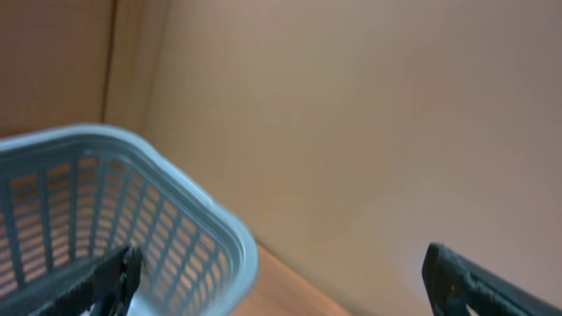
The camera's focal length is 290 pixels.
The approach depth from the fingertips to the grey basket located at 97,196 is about 11.2 inches.
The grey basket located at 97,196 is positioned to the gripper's left.
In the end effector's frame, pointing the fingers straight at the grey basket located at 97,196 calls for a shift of 10.9 inches left and 6.5 inches down.
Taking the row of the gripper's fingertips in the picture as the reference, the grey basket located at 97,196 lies above it.
